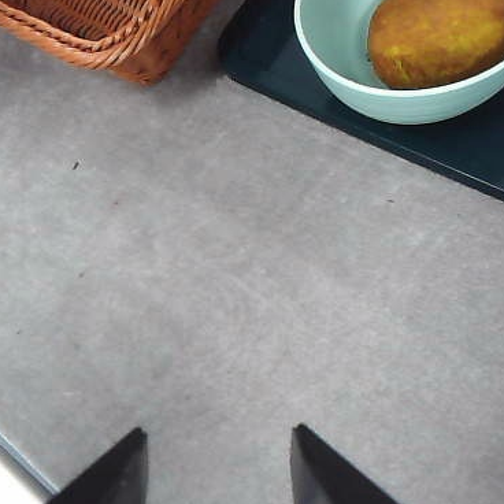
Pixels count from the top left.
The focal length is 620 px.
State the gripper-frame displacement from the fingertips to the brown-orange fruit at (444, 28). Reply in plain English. Roughly 0.108 metres to the right, 0.086 metres up and 0.218 metres forward.
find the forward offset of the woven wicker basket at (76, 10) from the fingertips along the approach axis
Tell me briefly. 0.369 metres ahead.
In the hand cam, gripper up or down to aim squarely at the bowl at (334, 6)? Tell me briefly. Looks like up.
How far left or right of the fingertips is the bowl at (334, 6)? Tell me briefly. About 0.063 metres to the right, I think.
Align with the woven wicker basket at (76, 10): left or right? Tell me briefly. Should be left.
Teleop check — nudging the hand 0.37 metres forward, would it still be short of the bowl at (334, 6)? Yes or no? no
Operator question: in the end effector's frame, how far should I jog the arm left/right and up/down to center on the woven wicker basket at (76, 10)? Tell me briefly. Move 0.097 metres to the left and 0.103 metres up.
